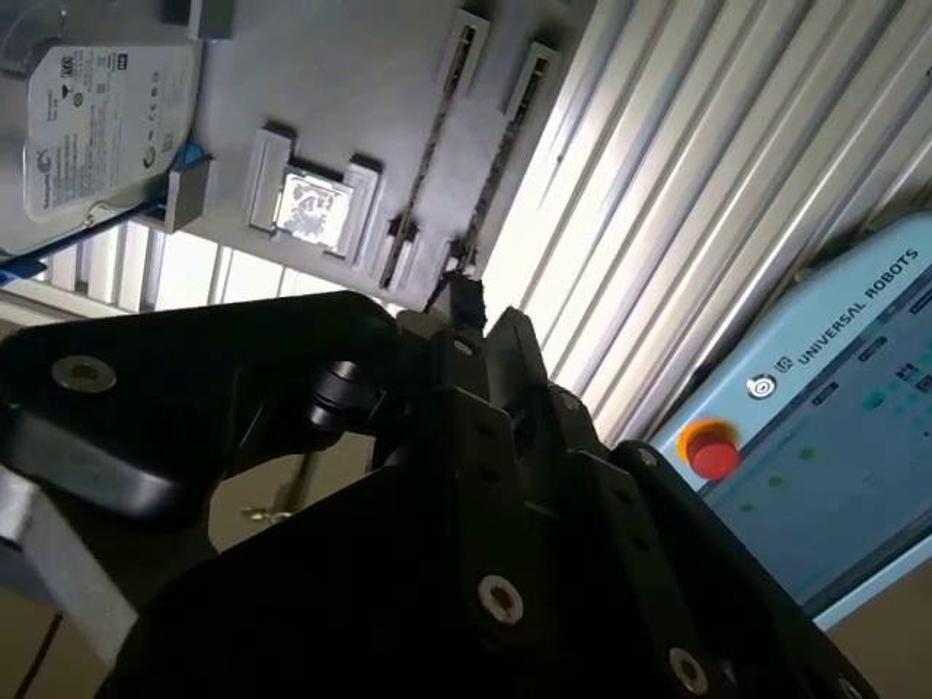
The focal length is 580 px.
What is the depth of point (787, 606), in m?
0.086
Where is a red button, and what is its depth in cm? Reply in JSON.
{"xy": [714, 455], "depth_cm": 34.1}
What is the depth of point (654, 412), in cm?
38.9
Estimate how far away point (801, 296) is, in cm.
31.5
